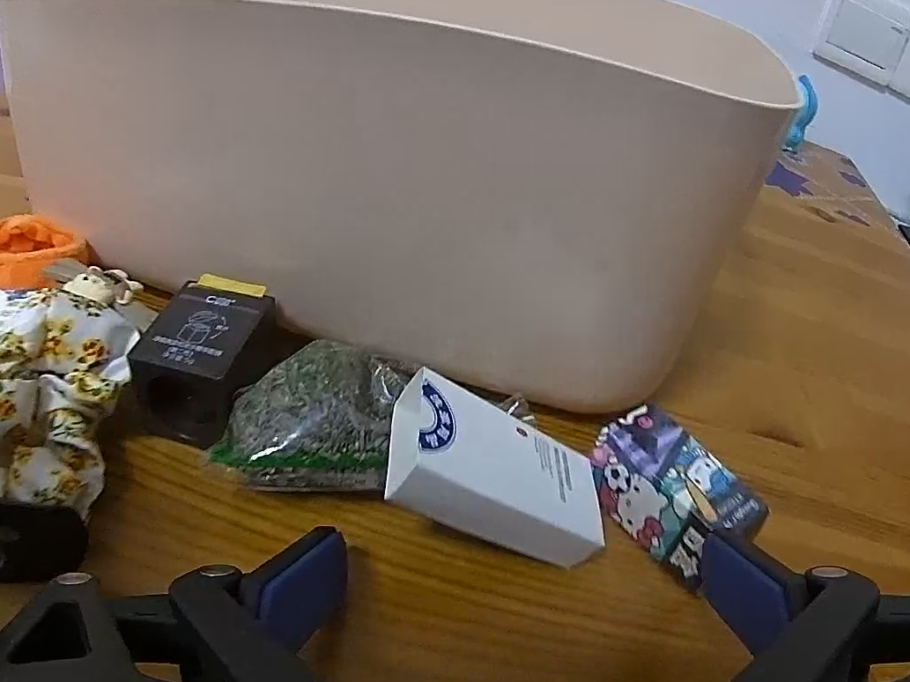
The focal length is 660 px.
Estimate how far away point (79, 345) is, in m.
0.16
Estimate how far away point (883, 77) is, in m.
0.55
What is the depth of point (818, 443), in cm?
24.5
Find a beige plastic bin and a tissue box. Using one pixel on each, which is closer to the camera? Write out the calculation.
Beige plastic bin: pixel (486, 170), depth ≈ 15.9 cm
Tissue box: pixel (662, 488), depth ≈ 18.1 cm
Compare the depths: 15.9 < 18.1
Answer: beige plastic bin
